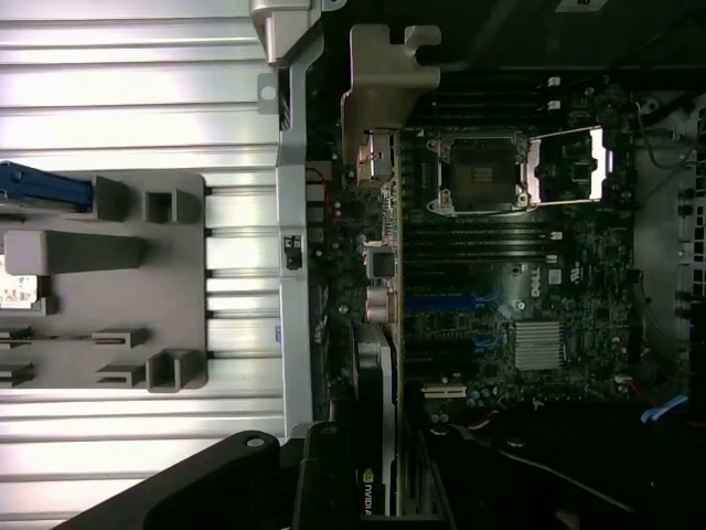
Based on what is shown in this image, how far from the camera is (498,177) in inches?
15.58

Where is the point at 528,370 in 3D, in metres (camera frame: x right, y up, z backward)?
(0.167, -0.094, -0.407)

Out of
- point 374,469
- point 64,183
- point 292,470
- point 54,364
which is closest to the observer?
point 292,470

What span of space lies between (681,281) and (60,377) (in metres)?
0.61

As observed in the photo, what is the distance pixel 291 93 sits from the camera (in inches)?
10.27

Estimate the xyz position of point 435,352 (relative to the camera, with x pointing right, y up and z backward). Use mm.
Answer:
(78, -77, -405)

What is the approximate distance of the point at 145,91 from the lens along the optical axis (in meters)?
0.41

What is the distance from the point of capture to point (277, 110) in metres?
0.26

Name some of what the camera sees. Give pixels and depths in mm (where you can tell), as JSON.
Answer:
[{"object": "ribbed table", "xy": [134, 67], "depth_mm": 408}, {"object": "grey fixture", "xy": [145, 276], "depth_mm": 415}, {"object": "case wall", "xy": [295, 220], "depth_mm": 249}, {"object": "gpu", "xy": [380, 276]}, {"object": "motherboard", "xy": [519, 265], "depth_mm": 402}]

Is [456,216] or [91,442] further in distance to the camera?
[91,442]

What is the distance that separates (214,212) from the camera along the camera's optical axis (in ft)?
1.36

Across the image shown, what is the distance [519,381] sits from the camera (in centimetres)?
40.9

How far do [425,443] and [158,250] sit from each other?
0.38 metres

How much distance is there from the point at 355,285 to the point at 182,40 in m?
0.28

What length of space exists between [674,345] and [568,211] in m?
0.17

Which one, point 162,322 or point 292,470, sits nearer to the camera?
point 292,470

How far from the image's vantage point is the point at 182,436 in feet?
1.40

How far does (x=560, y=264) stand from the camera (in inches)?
15.85
